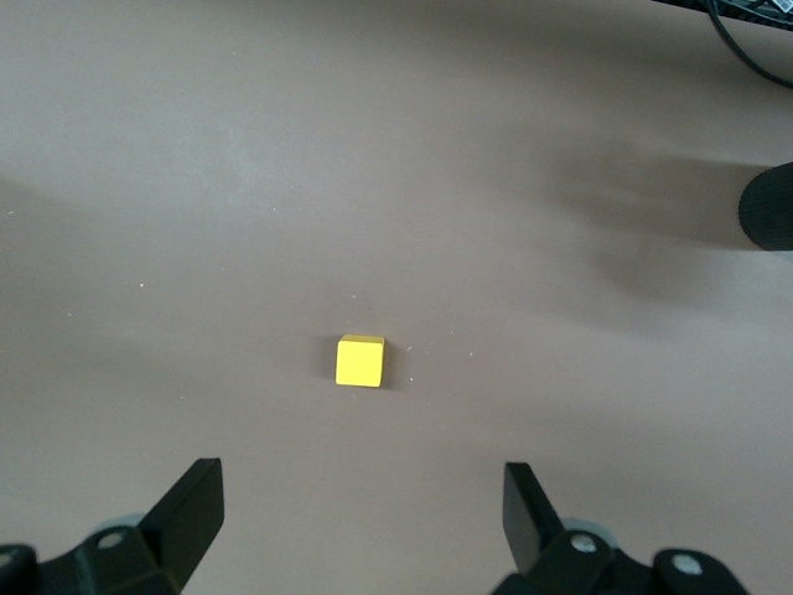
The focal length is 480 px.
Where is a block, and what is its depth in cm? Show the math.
Position in the image: (358, 361)
Endpoints: (358, 386), (362, 336)
Size in the image = √((362 − 358)² + (386 − 336)²) = 50 px
Actual size ≈ 5.5 cm
Distance = focal length × actual size / size in the image = 480 × 5.5 / 50 = 52.8 cm
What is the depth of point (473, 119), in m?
0.554
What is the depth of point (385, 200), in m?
0.566
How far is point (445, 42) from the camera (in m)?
0.549
